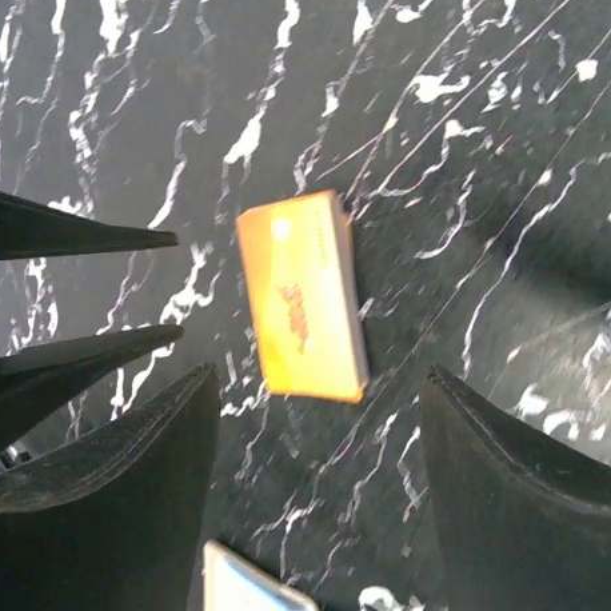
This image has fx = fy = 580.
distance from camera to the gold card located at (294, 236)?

~255 millimeters

